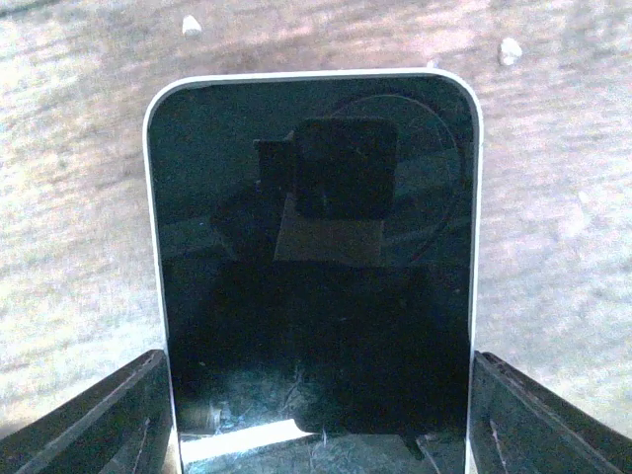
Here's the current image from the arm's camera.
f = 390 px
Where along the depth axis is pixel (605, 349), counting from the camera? about 0.102 meters
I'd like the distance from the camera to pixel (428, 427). about 0.090 meters
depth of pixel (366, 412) about 0.089 meters
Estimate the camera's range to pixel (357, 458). about 0.092 meters
